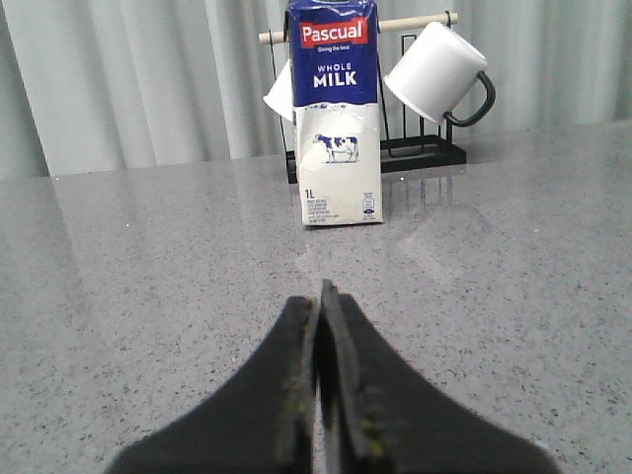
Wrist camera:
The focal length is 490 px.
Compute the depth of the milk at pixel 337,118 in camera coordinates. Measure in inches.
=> 16.0
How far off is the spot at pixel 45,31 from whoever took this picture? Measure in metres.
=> 0.689
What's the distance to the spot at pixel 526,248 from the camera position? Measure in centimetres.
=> 37.0
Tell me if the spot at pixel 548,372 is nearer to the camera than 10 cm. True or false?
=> False.
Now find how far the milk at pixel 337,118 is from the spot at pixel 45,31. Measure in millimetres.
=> 519
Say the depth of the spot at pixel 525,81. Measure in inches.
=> 28.5
